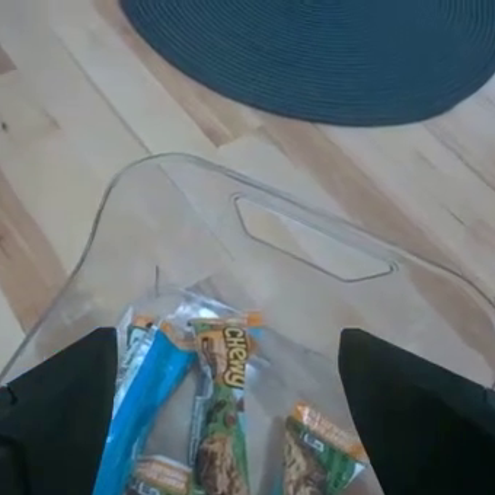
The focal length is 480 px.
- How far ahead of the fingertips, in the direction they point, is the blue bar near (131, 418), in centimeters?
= 9
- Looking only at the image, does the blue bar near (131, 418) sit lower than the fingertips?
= yes
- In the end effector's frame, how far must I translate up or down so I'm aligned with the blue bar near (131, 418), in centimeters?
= 9 down
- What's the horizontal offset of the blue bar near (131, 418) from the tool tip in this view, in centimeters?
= 4 to the left
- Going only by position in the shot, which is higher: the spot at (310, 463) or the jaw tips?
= the jaw tips
